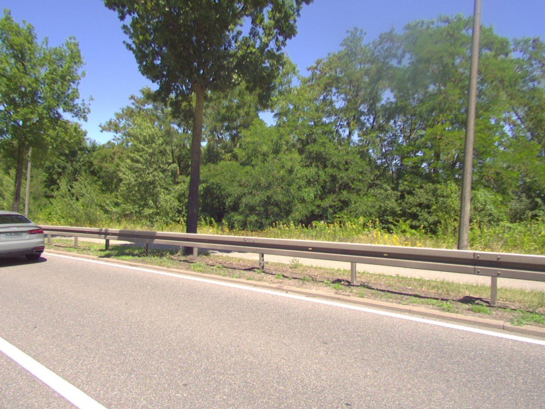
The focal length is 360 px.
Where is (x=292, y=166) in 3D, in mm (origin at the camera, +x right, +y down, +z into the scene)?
(1007, -1896, 18672)

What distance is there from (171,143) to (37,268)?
74.5 feet

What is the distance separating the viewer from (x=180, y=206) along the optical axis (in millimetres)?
23474

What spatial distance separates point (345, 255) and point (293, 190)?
518 inches

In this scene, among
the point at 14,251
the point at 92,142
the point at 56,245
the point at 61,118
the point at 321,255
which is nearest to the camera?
the point at 321,255

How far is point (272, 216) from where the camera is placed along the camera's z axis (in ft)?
62.3

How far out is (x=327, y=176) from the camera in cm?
1927

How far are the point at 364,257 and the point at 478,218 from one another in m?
12.0

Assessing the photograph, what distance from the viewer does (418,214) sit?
58.7 ft

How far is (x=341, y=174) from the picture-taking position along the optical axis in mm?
19425

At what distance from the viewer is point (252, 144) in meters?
21.9

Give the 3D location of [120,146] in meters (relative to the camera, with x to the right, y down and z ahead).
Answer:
(-13.70, -5.03, 31.50)

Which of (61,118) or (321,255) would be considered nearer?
(321,255)

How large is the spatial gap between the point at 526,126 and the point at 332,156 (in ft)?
38.8

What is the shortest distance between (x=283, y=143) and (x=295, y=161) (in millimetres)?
3090

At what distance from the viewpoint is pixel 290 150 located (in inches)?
880

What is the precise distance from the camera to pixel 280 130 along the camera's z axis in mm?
20573

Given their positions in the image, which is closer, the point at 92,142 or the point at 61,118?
the point at 61,118

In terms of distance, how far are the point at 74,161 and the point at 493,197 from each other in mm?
45630

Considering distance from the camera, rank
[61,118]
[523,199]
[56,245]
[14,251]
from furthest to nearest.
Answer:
1. [523,199]
2. [61,118]
3. [56,245]
4. [14,251]

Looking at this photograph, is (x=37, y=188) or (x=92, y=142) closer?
(x=37, y=188)

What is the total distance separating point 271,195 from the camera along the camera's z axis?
17.7m

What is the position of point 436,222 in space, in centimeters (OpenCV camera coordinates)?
(718, 74, 1665)
